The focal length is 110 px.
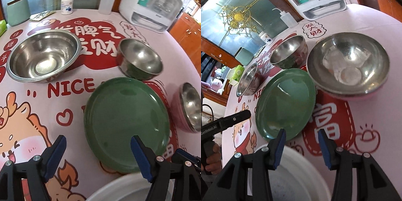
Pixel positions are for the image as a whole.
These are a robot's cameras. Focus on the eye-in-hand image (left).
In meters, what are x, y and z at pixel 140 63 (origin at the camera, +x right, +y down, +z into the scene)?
(0.093, -0.089, 0.227)

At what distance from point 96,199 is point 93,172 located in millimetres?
49

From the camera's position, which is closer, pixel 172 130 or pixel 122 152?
pixel 122 152

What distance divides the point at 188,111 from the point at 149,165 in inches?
9.32

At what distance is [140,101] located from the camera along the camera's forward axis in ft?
0.68

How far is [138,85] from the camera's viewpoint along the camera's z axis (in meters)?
0.21

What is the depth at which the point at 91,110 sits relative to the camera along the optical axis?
17.0cm

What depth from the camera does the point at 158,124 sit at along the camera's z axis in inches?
7.71

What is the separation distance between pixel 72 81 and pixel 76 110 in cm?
6.2

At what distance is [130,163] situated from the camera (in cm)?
15.4

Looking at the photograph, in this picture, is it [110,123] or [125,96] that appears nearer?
[110,123]

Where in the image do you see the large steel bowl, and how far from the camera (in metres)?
(43, 55), 0.208 metres

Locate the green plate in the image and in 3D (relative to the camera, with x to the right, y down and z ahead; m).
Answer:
(125, 120), at (0.047, 0.036, 0.189)

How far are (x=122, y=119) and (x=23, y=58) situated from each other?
24.2 cm

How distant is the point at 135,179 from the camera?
0.14 metres

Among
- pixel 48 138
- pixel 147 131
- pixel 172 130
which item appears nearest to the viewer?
pixel 48 138

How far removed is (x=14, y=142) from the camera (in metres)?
0.13

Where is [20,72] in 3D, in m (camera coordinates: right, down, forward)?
(-0.155, -0.059, 0.161)

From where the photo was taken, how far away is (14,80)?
176 mm
